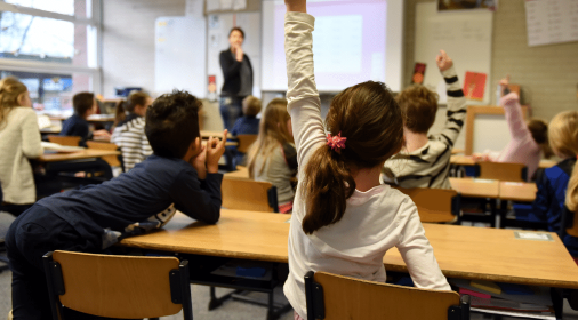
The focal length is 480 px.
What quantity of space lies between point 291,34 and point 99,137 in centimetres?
442

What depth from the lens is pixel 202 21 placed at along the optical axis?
6861mm

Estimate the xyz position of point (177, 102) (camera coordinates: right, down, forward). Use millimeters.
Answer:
(-384, -200, 1678)

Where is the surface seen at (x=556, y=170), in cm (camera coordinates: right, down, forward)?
(120, 5, 207)

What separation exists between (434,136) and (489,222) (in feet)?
2.35

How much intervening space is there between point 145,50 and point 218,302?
18.7ft

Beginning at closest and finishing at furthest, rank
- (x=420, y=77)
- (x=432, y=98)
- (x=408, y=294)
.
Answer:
(x=408, y=294), (x=432, y=98), (x=420, y=77)

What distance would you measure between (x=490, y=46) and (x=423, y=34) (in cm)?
77

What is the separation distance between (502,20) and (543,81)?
32.4 inches

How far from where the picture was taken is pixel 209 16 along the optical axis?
6.82 m

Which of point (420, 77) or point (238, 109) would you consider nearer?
point (420, 77)

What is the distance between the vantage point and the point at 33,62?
7027mm

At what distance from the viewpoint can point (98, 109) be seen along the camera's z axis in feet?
22.3

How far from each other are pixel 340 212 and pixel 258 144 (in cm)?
179

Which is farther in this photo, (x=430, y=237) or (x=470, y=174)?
(x=470, y=174)

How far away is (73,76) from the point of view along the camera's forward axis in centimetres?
761

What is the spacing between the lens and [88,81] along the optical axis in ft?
25.7

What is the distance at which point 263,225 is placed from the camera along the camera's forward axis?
5.57 ft

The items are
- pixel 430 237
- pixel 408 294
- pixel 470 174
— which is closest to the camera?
pixel 408 294

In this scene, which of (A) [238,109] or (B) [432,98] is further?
(A) [238,109]

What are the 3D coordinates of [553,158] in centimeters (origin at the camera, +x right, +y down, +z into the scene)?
(283, -2, 495)

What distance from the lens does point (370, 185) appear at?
1071 millimetres

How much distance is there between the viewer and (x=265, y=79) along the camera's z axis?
6404 millimetres
